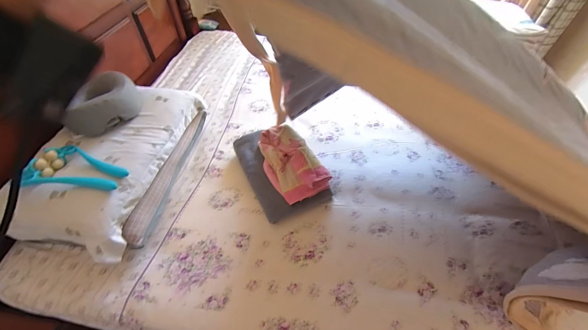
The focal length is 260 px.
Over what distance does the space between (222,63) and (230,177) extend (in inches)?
33.45

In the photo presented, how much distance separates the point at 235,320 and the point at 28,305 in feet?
2.011

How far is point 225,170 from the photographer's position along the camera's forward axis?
1.103 metres

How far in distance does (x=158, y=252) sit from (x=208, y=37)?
57.92 inches

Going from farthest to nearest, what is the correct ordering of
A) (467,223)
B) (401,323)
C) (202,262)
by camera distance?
(467,223)
(202,262)
(401,323)

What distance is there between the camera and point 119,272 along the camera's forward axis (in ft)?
2.686

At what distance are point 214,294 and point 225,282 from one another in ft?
0.143

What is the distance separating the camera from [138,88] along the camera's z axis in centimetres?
100.8

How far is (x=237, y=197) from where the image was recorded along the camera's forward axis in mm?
1011

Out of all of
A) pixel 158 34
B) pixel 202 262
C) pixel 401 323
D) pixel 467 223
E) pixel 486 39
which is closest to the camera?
pixel 486 39

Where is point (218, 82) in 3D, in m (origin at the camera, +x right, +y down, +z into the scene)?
(-0.427, -0.468, 1.468)

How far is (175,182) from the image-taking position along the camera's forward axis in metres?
1.046

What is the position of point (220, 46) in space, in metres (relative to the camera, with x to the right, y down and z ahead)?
(-0.475, -0.767, 1.677)

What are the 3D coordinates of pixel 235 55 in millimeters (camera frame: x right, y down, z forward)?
(-370, -695, 1637)

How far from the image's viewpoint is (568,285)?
0.523 m

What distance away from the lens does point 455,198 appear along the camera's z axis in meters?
1.015

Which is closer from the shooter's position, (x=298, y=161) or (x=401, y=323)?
(x=401, y=323)

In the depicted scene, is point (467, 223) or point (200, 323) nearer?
point (200, 323)

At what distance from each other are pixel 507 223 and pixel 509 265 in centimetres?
19.1

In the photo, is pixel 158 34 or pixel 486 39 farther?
pixel 158 34

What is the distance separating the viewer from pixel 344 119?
132.1cm

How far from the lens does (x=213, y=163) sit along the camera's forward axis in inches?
44.05

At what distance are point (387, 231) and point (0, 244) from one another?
4.187 feet
